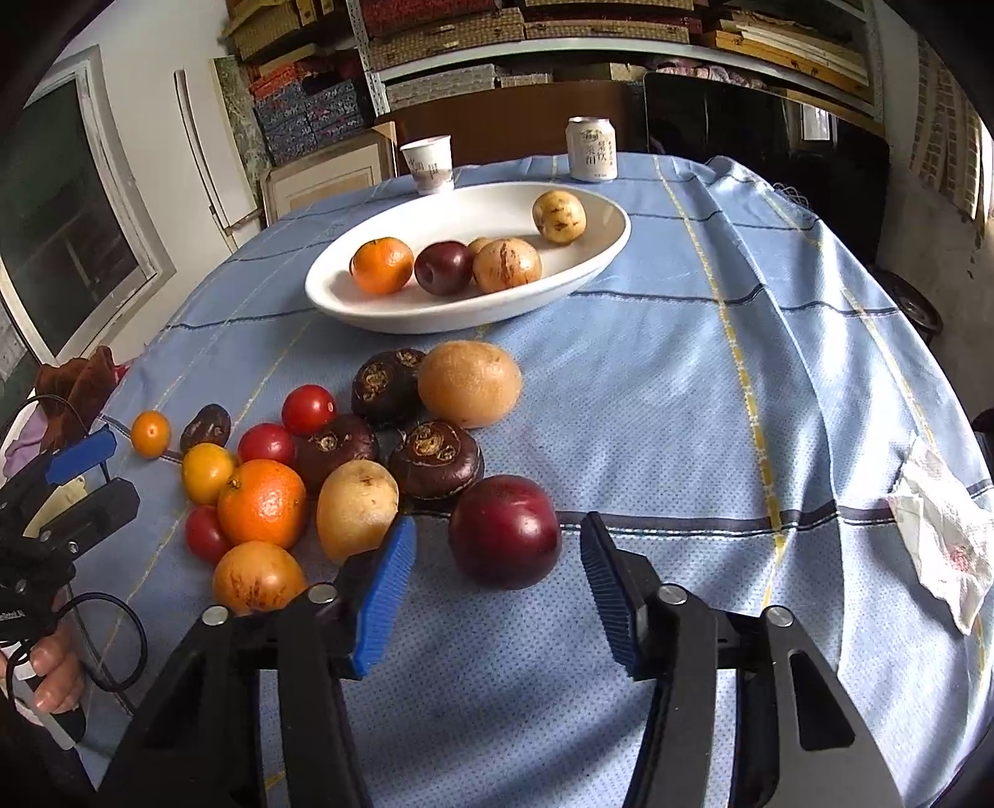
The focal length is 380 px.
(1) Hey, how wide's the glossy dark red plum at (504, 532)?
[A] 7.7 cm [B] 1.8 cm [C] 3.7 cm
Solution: C
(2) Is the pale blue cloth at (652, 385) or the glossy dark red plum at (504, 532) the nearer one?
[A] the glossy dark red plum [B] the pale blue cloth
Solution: A
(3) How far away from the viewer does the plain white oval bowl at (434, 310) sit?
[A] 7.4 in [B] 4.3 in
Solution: A
